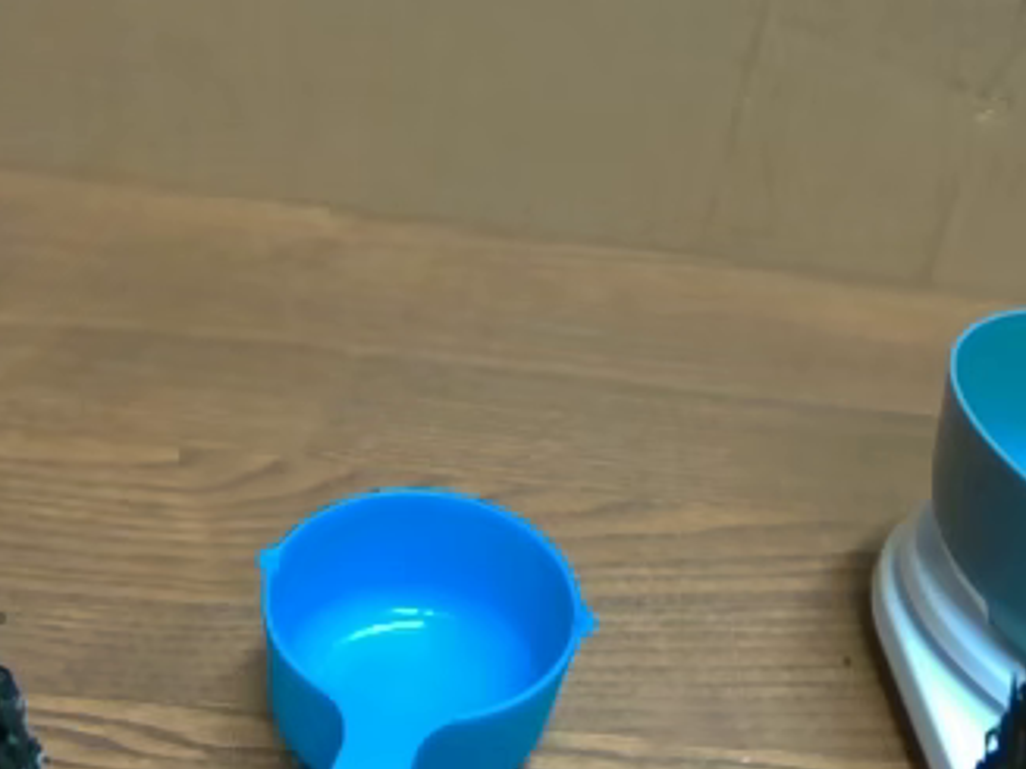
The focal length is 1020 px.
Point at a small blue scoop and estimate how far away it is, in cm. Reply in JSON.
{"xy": [428, 623], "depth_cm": 31.8}
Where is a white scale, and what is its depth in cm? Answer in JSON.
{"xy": [952, 660], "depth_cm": 31.7}
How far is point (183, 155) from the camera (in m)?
0.60
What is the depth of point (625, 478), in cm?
42.0
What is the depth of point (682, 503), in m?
0.41
